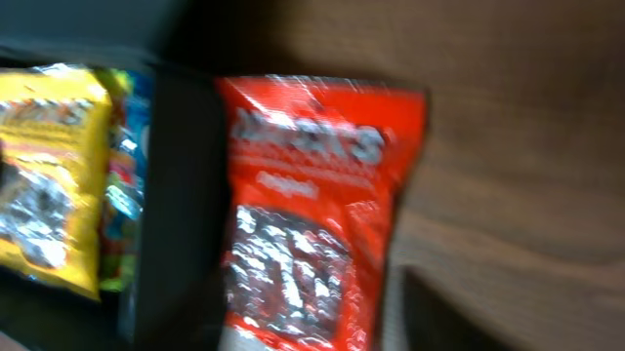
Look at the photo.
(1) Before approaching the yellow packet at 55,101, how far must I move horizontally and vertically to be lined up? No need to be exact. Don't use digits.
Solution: Eighteen centimetres to the left; three centimetres up
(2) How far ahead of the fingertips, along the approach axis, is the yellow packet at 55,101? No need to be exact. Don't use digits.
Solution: Fifteen centimetres
